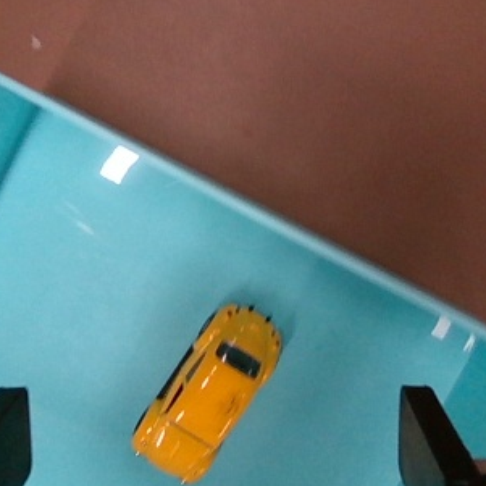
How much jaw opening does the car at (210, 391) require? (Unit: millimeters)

The width of the car at (210, 391) is 41 millimeters.

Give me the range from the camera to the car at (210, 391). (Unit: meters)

The car at (210, 391) sits 0.316 meters from the camera.

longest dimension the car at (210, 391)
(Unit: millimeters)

The maximum extent of the car at (210, 391) is roughly 93 millimeters.

